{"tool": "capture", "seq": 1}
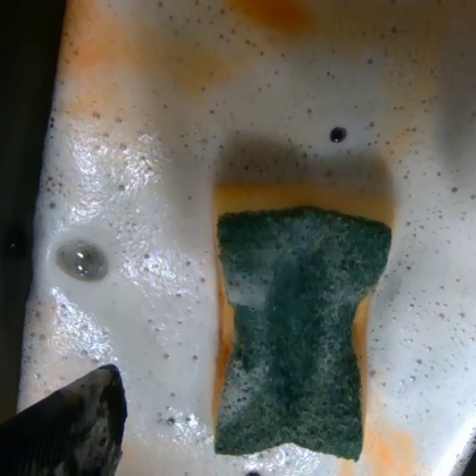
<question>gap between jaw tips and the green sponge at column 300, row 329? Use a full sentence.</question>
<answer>The distance from the fingertips to the green sponge at column 300, row 329 is 3.8cm.</answer>
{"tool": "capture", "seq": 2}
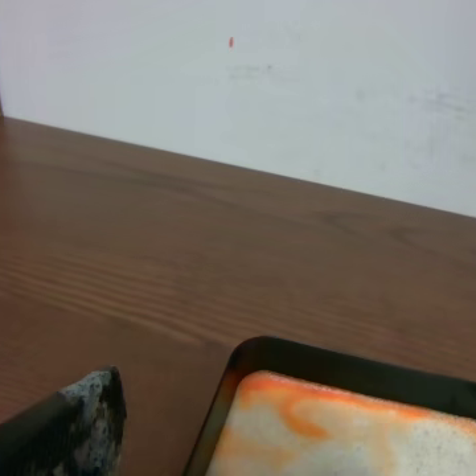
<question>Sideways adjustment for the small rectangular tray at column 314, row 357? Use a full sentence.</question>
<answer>The sideways correction needed to align the end effector with the small rectangular tray at column 314, row 357 is 0.8cm right.</answer>
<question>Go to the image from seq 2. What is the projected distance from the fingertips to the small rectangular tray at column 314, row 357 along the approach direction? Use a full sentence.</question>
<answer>The fingertips would come level with the small rectangular tray at column 314, row 357 after a forward move of 16.5cm.</answer>
